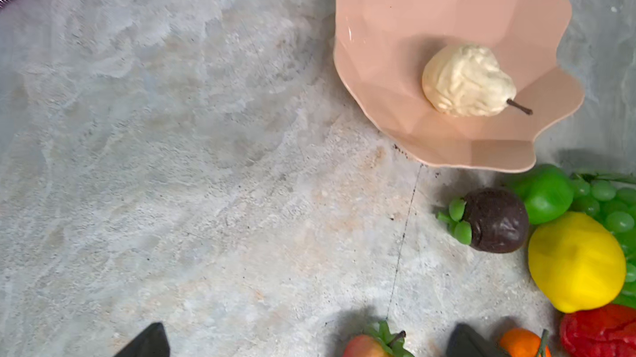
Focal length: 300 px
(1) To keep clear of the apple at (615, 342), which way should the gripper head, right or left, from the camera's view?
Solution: Left.
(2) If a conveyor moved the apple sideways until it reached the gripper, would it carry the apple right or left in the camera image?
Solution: Left.
